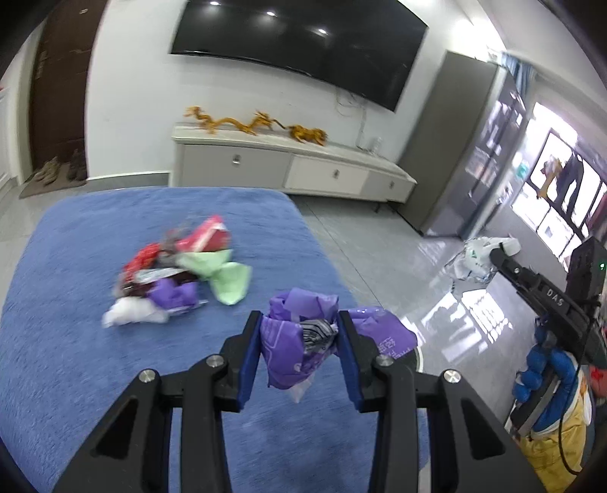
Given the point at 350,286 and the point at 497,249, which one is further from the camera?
the point at 350,286

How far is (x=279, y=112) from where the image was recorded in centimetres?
123.9

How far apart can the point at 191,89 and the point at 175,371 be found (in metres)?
1.330

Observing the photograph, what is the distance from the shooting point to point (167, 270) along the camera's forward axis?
0.254 m

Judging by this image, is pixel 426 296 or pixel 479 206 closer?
pixel 426 296

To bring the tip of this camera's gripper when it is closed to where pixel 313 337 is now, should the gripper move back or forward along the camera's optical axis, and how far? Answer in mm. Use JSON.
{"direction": "back", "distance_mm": 22}

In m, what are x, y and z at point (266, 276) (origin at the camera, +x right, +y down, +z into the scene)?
(-0.050, 0.031, 0.343)

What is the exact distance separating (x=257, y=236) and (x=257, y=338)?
0.319 metres

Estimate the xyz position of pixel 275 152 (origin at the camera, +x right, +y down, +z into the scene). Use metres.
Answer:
(-0.127, -0.544, 1.141)

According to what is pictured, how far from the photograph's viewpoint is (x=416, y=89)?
140.8 centimetres

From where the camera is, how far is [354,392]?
7.0 cm

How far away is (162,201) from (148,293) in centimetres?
25.6

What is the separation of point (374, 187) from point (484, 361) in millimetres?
1454

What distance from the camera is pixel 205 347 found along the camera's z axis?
0.774 ft

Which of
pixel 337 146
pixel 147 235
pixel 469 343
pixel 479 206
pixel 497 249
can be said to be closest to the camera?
pixel 497 249

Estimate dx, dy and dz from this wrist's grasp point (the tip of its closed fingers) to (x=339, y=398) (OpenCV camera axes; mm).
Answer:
(47, 133, 104)

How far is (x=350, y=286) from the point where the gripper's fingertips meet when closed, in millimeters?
1023

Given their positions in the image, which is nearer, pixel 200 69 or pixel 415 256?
pixel 200 69

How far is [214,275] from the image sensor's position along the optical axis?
0.278 m

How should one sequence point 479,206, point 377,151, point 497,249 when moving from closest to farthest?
point 497,249
point 377,151
point 479,206

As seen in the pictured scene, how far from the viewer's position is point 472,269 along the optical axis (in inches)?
8.04

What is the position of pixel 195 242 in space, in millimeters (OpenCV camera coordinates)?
(-135, -17, 280)

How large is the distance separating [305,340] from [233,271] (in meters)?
0.196

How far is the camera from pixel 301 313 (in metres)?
0.112

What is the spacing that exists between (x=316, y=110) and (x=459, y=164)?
117.9 centimetres

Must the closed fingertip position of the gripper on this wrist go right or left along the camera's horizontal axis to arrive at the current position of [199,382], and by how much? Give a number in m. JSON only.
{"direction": "left", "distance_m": 0.032}

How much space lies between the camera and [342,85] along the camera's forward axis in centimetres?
117.9
